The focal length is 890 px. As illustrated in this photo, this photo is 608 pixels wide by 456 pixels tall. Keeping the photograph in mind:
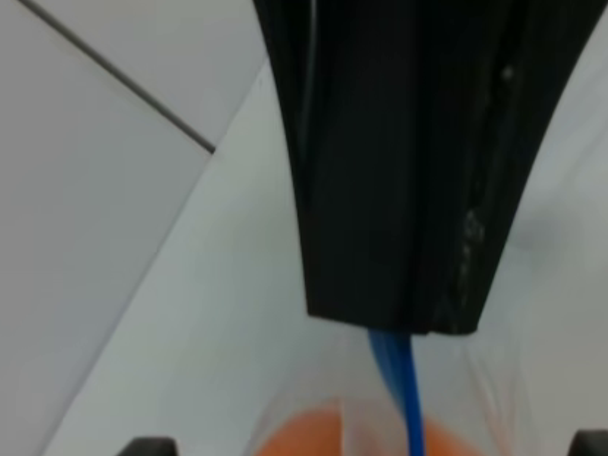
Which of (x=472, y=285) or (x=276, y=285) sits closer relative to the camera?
(x=472, y=285)

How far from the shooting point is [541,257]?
1.154 feet

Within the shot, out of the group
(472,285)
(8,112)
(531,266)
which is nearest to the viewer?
(472,285)

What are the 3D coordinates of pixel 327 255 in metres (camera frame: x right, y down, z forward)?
(0.003, 0.004, 0.117)

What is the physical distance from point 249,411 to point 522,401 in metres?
0.15

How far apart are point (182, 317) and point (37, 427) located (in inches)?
4.18

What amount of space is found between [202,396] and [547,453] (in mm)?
209

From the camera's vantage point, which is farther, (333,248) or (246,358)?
(246,358)

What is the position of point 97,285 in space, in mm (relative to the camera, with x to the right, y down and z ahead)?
(-124, 35, 544)

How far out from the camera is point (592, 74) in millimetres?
390

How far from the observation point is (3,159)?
498mm

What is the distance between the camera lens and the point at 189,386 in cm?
47.1

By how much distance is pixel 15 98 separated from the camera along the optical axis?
1.645ft

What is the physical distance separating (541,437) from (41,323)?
31.7 cm

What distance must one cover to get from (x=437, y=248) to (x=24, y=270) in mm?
435

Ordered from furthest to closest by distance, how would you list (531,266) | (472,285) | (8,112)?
(8,112), (531,266), (472,285)

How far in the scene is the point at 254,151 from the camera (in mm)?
564

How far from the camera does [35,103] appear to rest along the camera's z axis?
1.671ft

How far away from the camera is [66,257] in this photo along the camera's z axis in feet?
1.73

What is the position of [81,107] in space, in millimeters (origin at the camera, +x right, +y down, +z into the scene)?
(-128, -69, 528)

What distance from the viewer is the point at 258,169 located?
1.797 ft

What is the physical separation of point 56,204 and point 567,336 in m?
0.31
